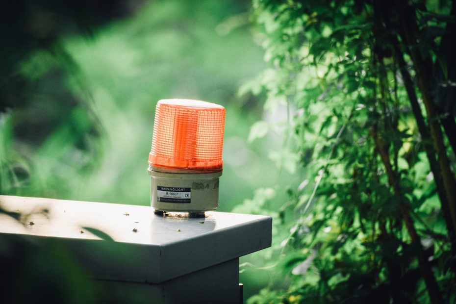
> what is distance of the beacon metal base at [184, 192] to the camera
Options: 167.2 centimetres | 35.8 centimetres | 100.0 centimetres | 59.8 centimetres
100.0 centimetres
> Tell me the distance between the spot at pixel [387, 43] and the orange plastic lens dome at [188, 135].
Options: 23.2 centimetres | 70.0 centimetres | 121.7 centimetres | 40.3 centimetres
40.3 centimetres
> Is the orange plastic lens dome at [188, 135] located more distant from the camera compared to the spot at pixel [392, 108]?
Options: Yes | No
No
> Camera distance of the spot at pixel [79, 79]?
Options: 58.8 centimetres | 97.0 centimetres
58.8 centimetres
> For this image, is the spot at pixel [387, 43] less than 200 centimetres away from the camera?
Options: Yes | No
Yes
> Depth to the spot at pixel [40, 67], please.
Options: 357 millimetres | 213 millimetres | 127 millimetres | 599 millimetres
599 millimetres
